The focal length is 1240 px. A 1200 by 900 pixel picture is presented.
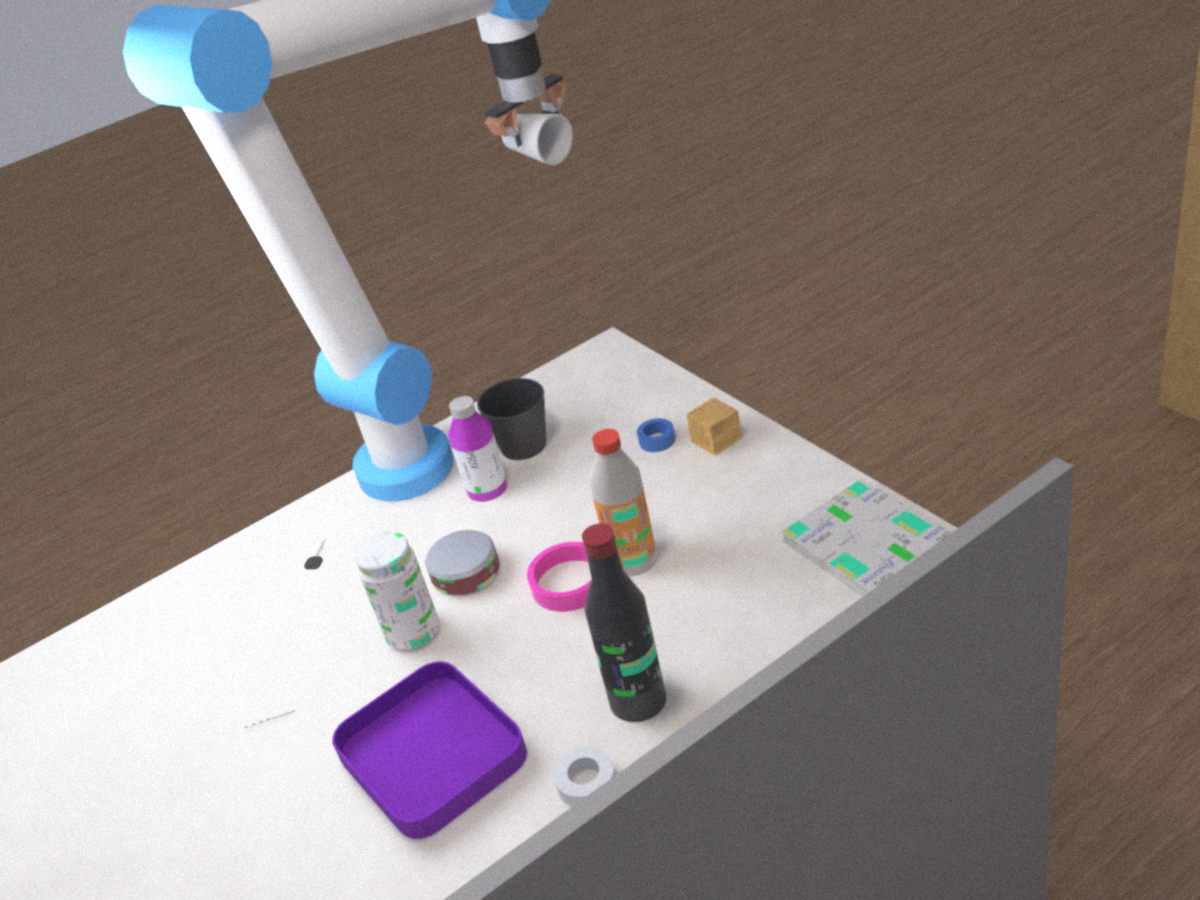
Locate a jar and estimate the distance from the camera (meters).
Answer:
(396, 590), 1.335 meters

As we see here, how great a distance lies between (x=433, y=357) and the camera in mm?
3367

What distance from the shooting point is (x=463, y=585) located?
4.708ft

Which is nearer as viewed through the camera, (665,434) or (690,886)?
(690,886)

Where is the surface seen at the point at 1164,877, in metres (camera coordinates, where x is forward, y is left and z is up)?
(1.832, -0.835, -0.633)

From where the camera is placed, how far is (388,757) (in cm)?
127.3

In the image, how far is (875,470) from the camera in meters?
2.67

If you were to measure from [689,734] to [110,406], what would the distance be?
2.86 m

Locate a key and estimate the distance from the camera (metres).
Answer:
(315, 559), 1.547 metres

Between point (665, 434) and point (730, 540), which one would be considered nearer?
point (730, 540)

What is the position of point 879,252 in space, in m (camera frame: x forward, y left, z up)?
(3.377, -0.762, 0.539)

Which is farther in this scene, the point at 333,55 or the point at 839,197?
the point at 839,197

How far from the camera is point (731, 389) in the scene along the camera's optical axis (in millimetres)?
3000

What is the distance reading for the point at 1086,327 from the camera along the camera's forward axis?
2.94 metres

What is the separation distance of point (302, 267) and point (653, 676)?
0.61 meters

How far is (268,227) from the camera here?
1362 millimetres

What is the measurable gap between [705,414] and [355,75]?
4218 millimetres

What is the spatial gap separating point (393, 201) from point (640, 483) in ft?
10.08

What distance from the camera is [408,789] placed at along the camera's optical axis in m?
1.24
